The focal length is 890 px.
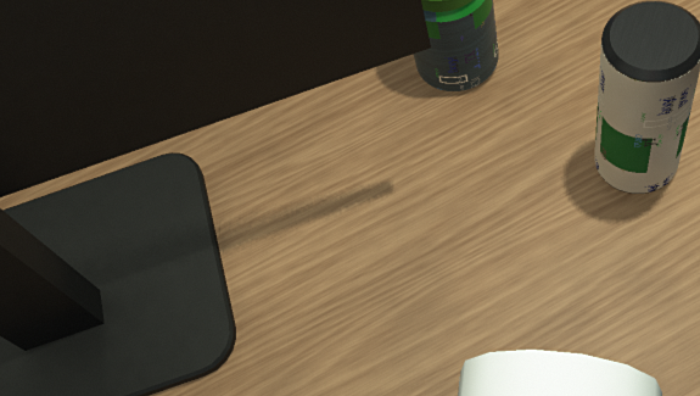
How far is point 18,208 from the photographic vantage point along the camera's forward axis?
649mm

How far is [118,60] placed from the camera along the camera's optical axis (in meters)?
0.426

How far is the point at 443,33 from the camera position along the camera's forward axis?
1.853 ft

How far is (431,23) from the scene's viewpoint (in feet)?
1.833

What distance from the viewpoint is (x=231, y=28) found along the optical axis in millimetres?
427

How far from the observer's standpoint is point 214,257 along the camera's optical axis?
0.596 metres

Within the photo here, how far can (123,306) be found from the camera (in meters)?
0.594

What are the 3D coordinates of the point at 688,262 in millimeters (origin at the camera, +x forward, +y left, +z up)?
(537, -207, -39)

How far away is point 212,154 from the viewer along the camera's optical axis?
64.8cm

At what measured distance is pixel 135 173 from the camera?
0.642 meters

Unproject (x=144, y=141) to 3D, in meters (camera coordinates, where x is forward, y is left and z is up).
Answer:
(0.484, 0.111, 0.030)

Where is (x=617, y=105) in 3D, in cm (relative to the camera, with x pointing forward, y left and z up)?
(48.5, -14.8, 5.1)
